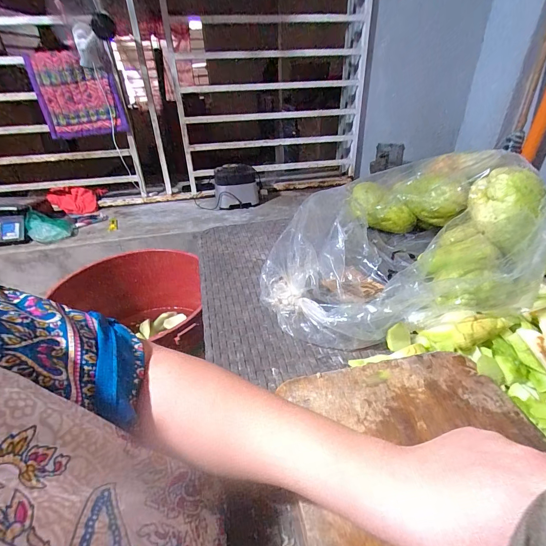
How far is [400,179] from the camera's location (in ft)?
2.267

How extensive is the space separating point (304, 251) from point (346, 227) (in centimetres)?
12.3

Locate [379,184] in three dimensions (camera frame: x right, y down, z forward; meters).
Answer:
(0.229, -0.191, 0.686)

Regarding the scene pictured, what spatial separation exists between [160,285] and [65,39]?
0.943 meters

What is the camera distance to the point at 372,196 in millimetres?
650

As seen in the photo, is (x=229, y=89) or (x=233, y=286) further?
(x=229, y=89)

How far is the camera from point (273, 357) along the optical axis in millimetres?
414

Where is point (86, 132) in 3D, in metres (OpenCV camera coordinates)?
(-0.810, -0.609, 1.369)

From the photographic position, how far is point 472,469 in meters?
0.175

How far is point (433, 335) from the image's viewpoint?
413 millimetres

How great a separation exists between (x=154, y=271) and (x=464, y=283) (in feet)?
2.993

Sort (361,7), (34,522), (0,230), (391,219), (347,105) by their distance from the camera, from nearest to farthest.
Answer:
1. (34,522)
2. (391,219)
3. (0,230)
4. (361,7)
5. (347,105)

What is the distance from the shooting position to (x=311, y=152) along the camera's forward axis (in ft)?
5.901

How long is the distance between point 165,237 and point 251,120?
0.762 m

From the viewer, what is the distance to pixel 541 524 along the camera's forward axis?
147 millimetres

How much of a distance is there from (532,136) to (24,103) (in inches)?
82.87

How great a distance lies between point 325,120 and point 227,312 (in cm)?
156.2

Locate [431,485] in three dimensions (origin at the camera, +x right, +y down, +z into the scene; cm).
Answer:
(8.7, 11.8, 17.5)

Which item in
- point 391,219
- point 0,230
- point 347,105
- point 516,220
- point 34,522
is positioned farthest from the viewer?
point 347,105

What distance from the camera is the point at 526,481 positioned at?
0.536ft

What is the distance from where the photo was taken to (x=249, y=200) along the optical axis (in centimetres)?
157.3

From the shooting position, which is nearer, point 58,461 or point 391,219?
point 58,461

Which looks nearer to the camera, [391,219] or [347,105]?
[391,219]
